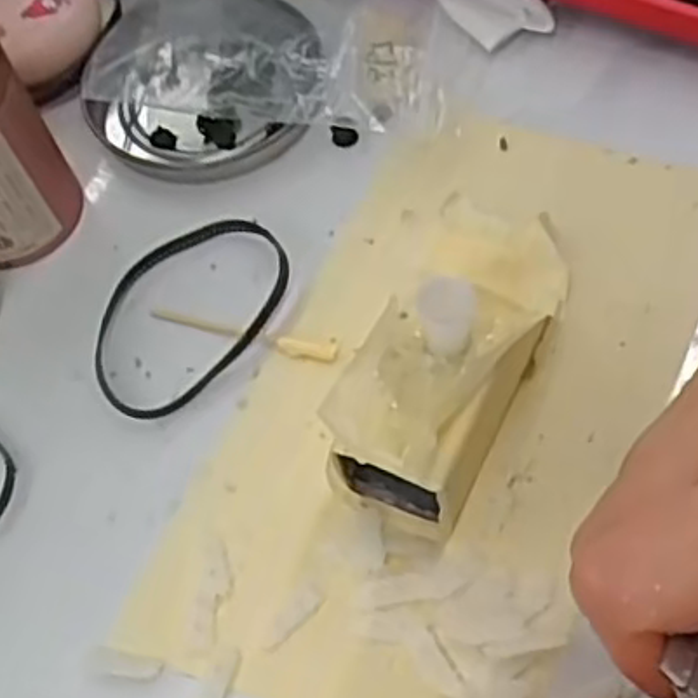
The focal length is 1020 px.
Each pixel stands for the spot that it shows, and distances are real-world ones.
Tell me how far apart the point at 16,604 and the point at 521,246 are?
16.2 cm

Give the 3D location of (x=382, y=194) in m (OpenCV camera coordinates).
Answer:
(0.011, -0.048, 0.322)

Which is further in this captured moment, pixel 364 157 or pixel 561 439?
pixel 364 157

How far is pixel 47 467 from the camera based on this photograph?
0.953 ft

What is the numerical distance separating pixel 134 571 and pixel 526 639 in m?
0.105

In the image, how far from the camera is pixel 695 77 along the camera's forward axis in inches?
13.32

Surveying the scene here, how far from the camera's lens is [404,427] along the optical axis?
246 millimetres

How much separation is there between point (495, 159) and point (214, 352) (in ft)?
0.356

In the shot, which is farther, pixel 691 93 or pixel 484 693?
pixel 691 93

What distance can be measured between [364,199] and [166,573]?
13.0 centimetres

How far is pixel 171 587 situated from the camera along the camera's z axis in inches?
10.52

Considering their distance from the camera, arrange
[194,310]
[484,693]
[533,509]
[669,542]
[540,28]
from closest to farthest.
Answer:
[669,542], [484,693], [533,509], [194,310], [540,28]

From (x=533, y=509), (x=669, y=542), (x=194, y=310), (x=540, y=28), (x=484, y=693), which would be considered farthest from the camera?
(x=540, y=28)

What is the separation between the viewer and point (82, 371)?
0.306m

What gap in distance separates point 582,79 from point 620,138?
0.028m

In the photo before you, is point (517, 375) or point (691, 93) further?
point (691, 93)

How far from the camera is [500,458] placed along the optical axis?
0.897 feet

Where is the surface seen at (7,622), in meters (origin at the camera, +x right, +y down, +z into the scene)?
(-0.088, 0.071, 0.268)

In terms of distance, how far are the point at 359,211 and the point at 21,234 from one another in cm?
10.2

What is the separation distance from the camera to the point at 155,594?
267mm

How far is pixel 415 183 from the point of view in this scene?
320mm

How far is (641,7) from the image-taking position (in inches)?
12.96

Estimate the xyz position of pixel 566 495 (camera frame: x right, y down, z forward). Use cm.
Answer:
(5.8, 3.9, 26.5)
